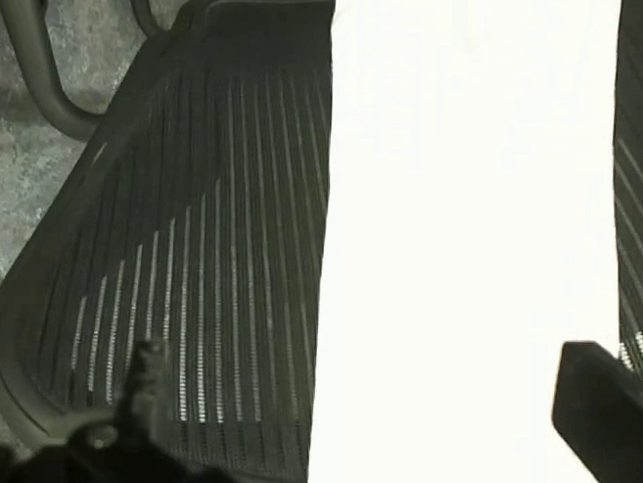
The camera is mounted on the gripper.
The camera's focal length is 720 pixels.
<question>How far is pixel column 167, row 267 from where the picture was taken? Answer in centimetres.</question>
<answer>43.8 centimetres</answer>
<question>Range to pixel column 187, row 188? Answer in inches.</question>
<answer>18.9 inches</answer>
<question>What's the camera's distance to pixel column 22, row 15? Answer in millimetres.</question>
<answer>481 millimetres</answer>
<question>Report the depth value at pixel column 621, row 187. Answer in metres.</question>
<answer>0.472 metres</answer>
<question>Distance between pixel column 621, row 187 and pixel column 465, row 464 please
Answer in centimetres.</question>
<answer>20.6 centimetres</answer>
